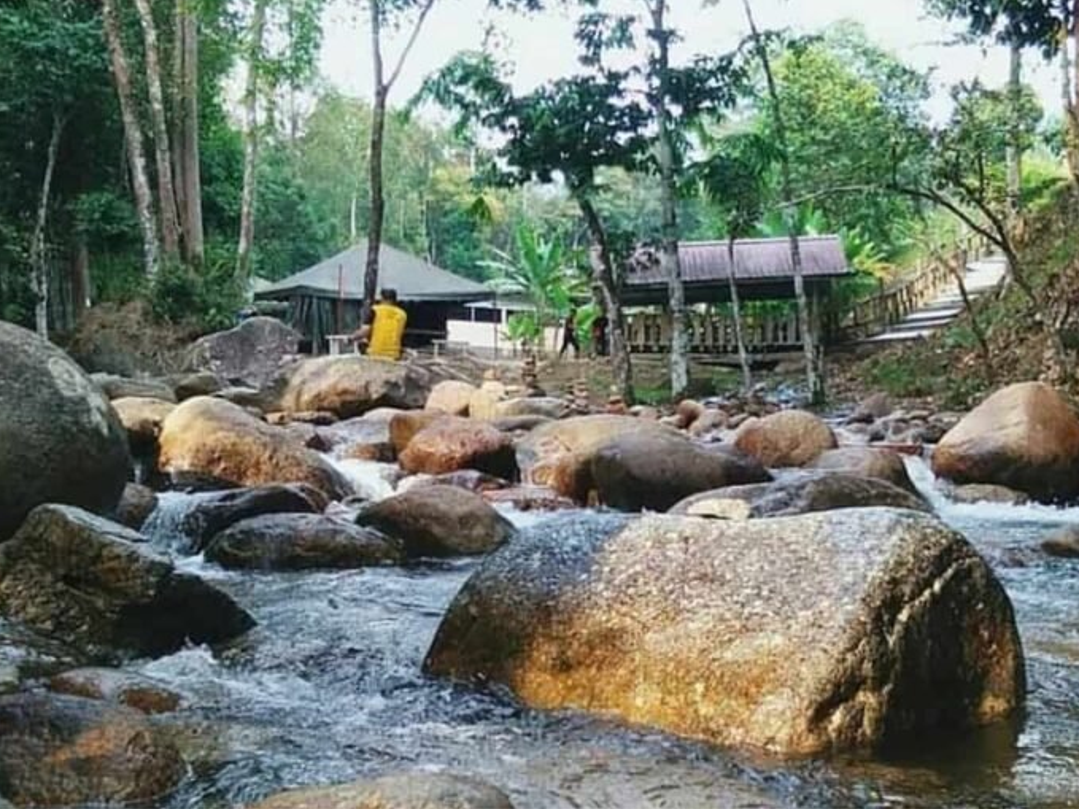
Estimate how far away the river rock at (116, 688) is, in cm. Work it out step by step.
Edges: (52, 676), (181, 705)
Physical size ≈ 35.7 cm
Size in the image = √((181 − 52)² + (705 − 676)²) = 132 px
Focal length ≈ 1130 px
Depth = focal length × physical size ÷ size in the image = 1130 × 35.7 ÷ 132 = 305.6 cm
